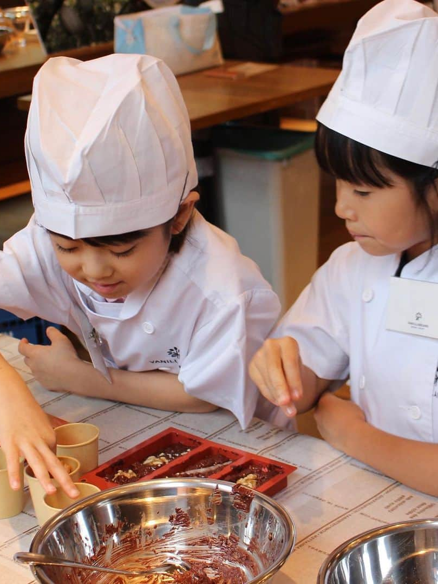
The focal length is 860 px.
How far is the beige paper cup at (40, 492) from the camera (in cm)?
104.7
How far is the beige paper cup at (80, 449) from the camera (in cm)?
118.2
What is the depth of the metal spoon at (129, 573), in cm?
91.6
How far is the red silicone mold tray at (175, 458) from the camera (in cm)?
116.9
